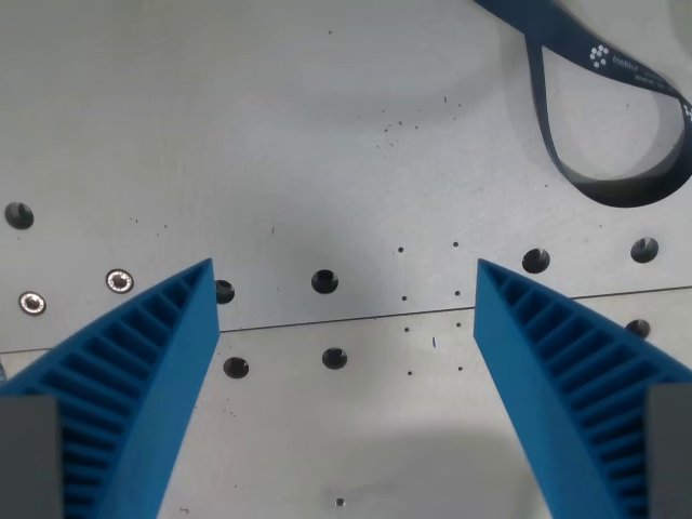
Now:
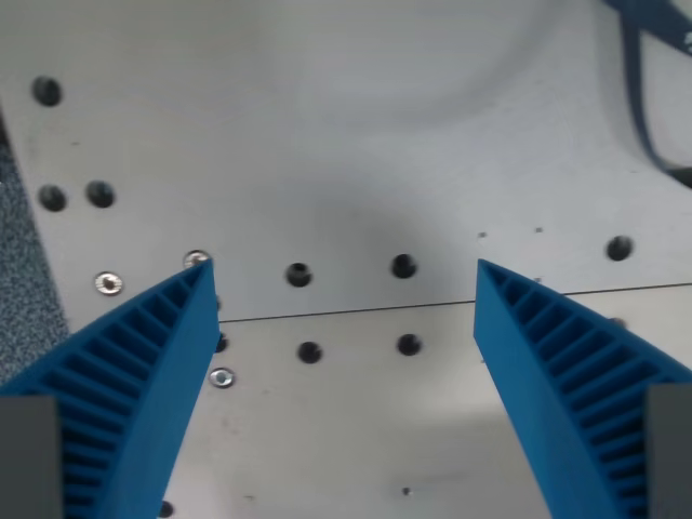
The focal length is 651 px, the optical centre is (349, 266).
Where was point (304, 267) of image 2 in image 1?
[227, 284]
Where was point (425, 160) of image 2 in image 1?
[339, 177]
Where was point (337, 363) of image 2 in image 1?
[265, 378]
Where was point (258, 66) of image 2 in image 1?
[167, 87]
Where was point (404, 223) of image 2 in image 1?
[323, 239]
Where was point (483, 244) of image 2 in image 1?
[402, 259]
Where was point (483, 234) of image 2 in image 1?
[402, 248]
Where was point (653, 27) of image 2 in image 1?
[554, 44]
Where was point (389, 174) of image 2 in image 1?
[305, 191]
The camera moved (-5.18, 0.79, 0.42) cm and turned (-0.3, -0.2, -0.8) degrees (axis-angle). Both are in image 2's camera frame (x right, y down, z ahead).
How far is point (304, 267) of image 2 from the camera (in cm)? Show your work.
In image 1: (227, 284)
Lens distortion: small
Without the rotation = (227, 284) rotated by (0.3, 0.2, 0.8) degrees = (229, 279)
Parallax in x = 229 - 304 = -75 px
Pixels from centre = 229 - 349 = -120 px
Depth = (focal length · move right - pixels from centre · move ahead) / parallax = (651 · (-5.18) - (-120) · 0.42) / (-75) = (-3372.18 - (-50.4)) / (-75) = -3321.78 / (-75) = 44.3 cm
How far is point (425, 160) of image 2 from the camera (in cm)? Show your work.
In image 1: (339, 177)
Lens distortion: small
Without the rotation = (339, 177) rotated by (0.3, 0.2, 0.8) degrees = (343, 173)
Parallax in x = 343 - 425 = -82 px
Pixels from centre = 343 - 349 = -6 px
Depth = (focal length · move right - pixels from centre · move ahead) / parallax = (651 · (-5.18) - (-6) · 0.42) / (-82) = (-3372.18 - (-2.52)) / (-82) = -3369.66 / (-82) = 41.1 cm
